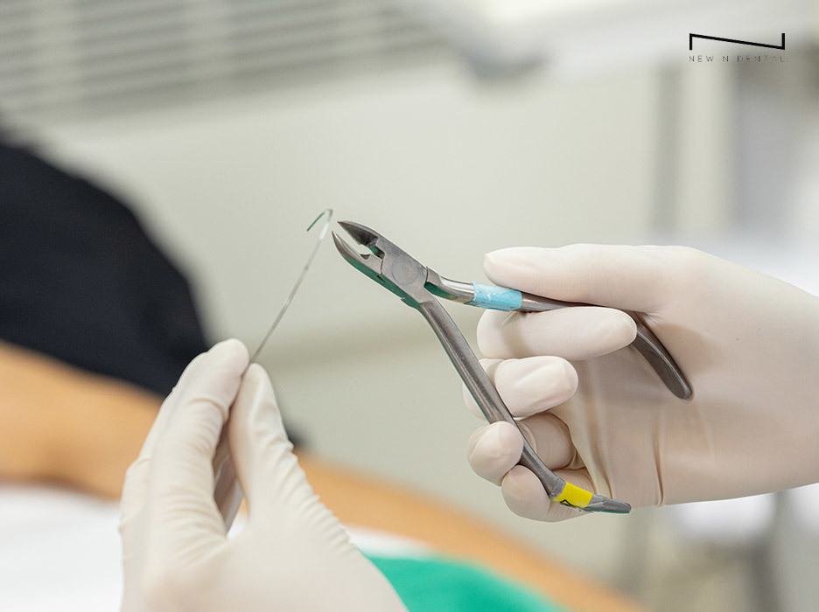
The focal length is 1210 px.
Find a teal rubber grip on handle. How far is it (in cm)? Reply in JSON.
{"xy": [496, 297], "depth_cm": 38.6}
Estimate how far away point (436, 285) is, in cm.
38.4
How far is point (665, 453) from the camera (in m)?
0.416
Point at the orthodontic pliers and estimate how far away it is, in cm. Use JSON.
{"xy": [464, 358], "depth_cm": 39.0}
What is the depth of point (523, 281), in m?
0.387
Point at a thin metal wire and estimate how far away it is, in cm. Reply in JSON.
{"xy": [300, 278], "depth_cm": 42.9}
